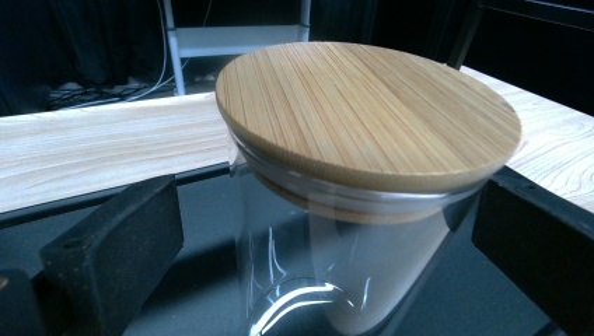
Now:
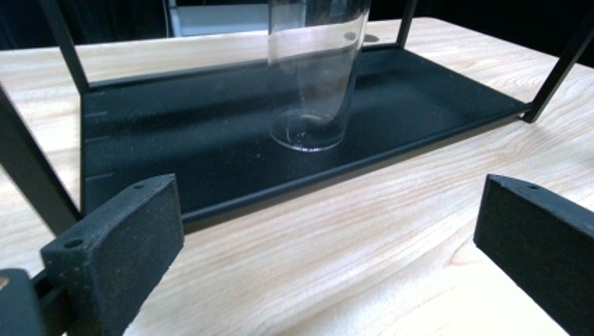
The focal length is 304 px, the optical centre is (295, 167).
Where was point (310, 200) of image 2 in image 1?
out of view
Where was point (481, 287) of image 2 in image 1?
out of view
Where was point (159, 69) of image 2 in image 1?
[107, 163]
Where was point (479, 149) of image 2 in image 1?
out of view
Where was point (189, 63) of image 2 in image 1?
[152, 151]
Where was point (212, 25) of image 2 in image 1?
[212, 48]
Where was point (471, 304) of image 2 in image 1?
out of view
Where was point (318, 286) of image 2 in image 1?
out of view
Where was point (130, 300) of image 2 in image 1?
on the gripper
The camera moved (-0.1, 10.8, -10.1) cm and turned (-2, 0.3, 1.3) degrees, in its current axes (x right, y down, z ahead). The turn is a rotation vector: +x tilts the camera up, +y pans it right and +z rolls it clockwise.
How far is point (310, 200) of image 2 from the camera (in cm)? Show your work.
Same point in image 1: out of view, so can't triangulate
Estimated depth ~ 20.5 cm
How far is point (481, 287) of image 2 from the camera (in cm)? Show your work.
Same point in image 1: out of view, so can't triangulate
Estimated depth ~ 16.2 cm
